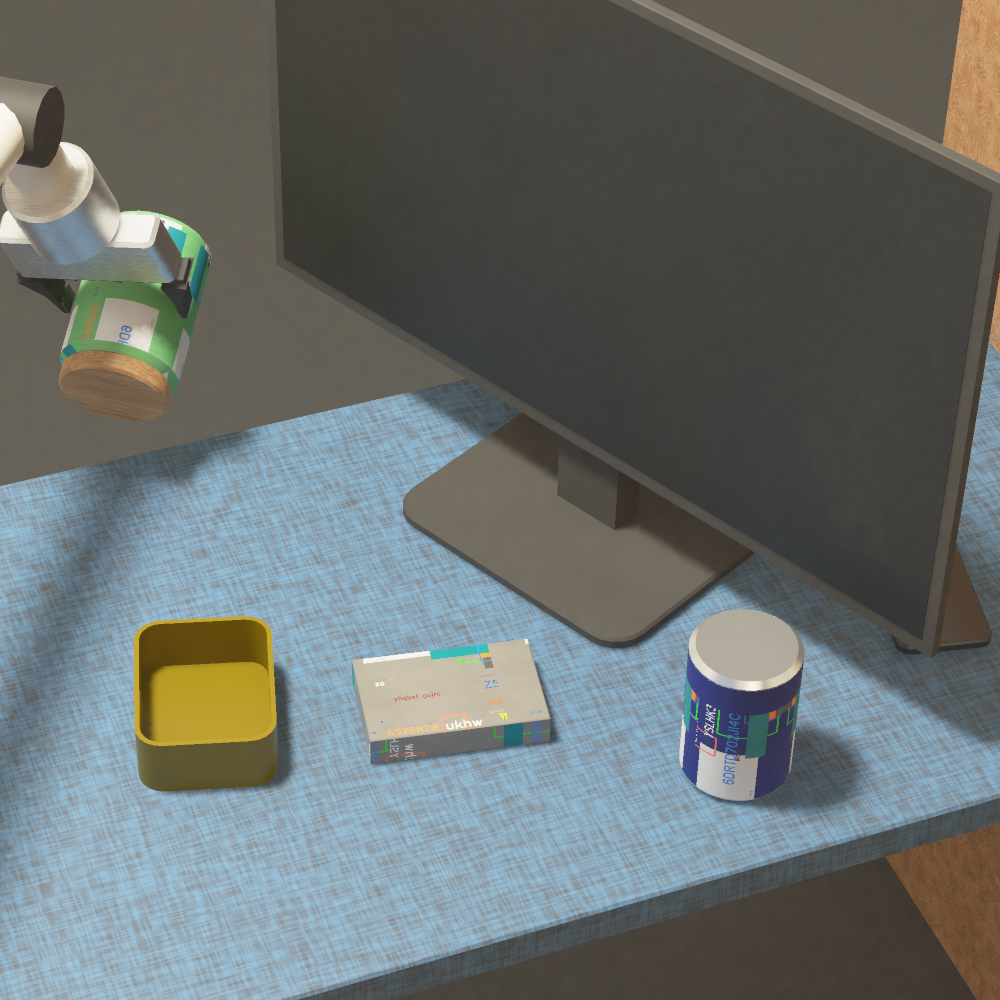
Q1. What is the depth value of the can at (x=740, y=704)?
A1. 1.91 metres

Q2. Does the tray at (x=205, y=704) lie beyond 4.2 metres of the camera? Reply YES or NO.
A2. NO

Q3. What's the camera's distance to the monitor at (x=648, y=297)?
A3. 1.99 metres

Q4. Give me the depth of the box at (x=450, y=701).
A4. 2.01 metres

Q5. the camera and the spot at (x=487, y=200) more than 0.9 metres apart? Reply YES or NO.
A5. YES

